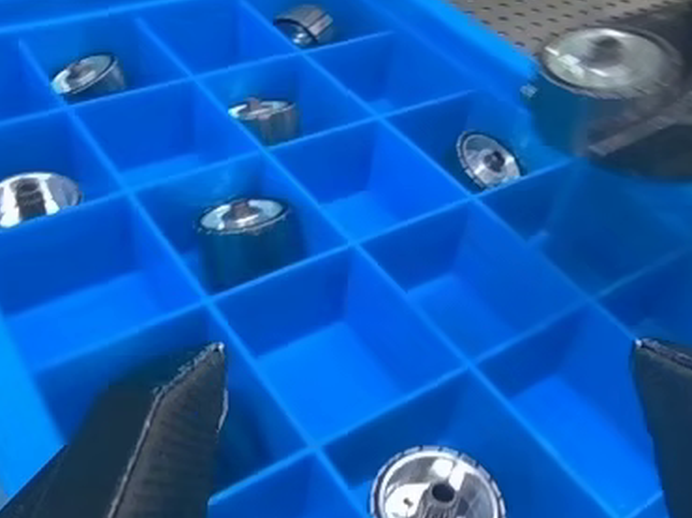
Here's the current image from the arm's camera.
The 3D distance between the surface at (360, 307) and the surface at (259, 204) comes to 5.3 cm.
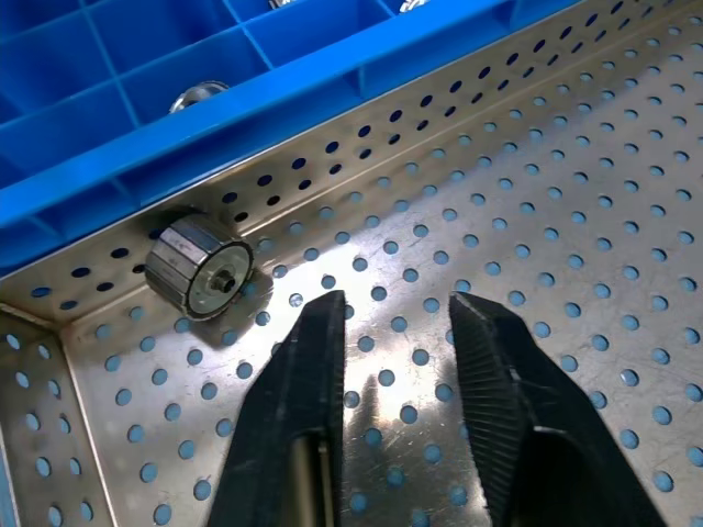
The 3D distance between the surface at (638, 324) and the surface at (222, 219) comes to 16.4 cm.
